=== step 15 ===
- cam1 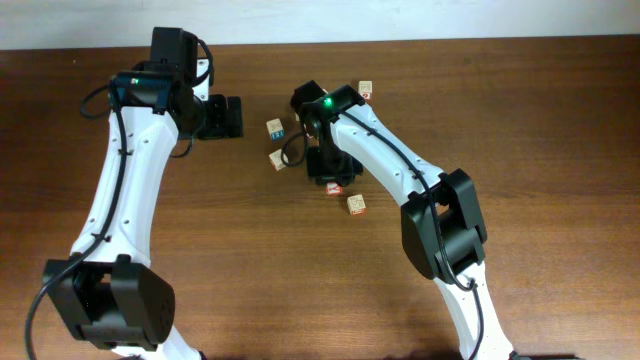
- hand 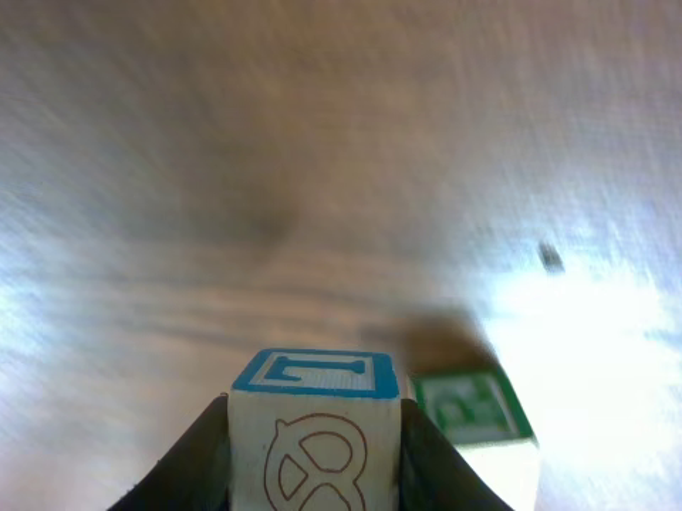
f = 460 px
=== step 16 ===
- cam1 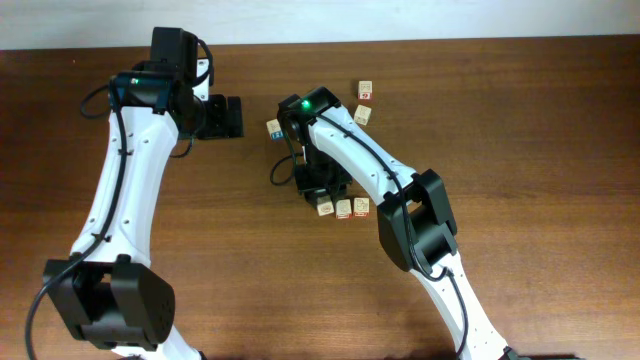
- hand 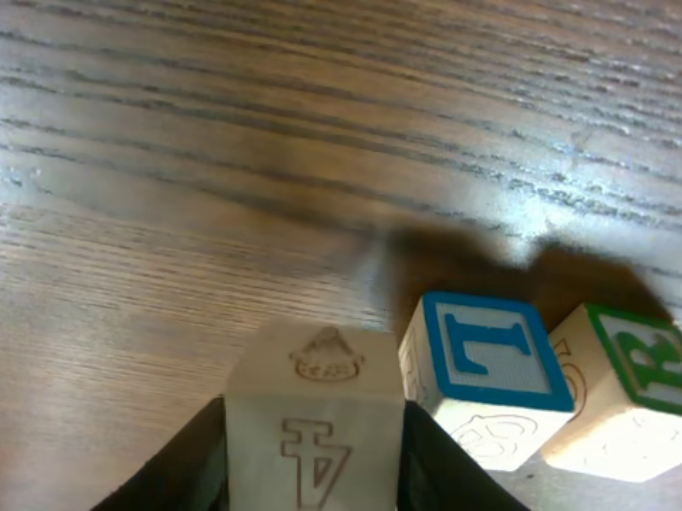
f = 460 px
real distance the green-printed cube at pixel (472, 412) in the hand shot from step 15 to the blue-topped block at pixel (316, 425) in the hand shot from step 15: 0.07 m
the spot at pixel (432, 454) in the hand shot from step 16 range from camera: 0.07 m
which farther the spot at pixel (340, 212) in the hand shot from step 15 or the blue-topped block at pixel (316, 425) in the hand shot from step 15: The spot at pixel (340, 212) in the hand shot from step 15
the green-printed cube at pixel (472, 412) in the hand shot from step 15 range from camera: 0.14 m
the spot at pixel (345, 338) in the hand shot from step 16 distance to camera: 0.09 m
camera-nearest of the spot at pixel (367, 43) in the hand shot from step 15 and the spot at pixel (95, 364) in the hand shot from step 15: The spot at pixel (367, 43) in the hand shot from step 15
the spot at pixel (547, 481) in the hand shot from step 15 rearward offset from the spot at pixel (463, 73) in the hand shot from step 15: 0.07 m
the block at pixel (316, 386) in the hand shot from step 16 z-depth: 0.08 m
